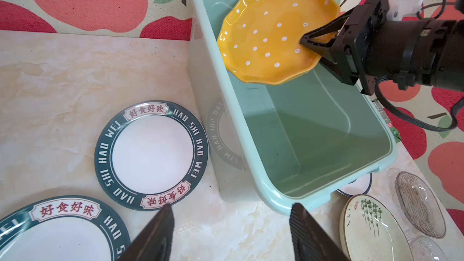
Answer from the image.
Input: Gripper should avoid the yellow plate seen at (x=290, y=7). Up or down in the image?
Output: Down
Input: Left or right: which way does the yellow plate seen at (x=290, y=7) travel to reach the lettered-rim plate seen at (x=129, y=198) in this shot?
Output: Left
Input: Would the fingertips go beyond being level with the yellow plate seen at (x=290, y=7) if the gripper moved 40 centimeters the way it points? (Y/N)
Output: Y
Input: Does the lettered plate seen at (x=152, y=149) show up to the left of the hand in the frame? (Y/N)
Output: Y
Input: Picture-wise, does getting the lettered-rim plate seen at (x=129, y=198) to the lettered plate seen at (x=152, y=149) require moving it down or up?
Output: Up
